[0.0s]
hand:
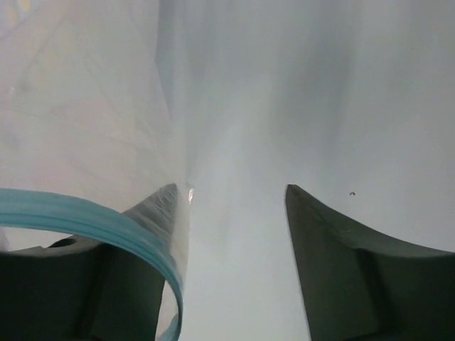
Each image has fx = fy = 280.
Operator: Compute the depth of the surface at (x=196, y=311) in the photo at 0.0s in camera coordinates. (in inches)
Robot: Approx. 14.0 in
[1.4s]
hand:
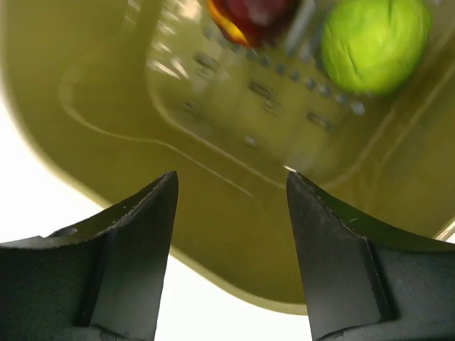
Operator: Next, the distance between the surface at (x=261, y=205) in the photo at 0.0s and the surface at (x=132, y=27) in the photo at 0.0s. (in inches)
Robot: Approx. 9.1 in
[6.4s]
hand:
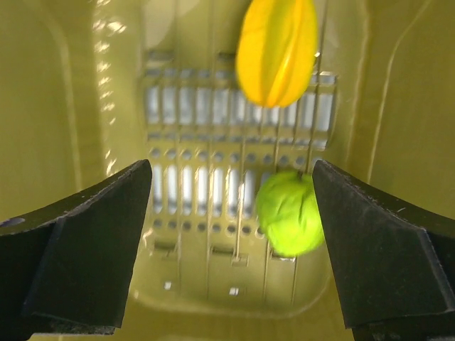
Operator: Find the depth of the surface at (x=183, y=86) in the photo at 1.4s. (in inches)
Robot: Approx. 11.3 in
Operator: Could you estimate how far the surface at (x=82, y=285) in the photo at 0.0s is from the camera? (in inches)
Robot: Approx. 2.6 in
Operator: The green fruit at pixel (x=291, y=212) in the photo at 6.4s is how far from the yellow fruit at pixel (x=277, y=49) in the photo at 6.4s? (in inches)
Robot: Approx. 4.8 in
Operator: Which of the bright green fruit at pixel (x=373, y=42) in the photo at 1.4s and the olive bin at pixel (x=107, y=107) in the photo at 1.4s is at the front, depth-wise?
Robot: The bright green fruit
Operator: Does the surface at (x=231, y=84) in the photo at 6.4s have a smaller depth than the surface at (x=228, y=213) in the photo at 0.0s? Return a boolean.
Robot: True
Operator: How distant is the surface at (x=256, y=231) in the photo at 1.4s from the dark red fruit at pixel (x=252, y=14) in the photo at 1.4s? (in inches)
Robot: Approx. 6.6 in
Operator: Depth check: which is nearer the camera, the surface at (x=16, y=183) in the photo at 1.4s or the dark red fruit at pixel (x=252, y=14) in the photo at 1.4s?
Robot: The dark red fruit at pixel (x=252, y=14) in the photo at 1.4s
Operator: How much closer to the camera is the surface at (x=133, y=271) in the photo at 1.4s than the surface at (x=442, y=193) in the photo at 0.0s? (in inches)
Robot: 4.6 in
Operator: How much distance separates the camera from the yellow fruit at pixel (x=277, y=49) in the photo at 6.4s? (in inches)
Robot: Approx. 7.8 in
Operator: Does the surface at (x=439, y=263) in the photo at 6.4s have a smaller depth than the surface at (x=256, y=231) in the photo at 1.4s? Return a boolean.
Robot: True
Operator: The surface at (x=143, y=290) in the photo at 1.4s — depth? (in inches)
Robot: Approx. 3.9 in
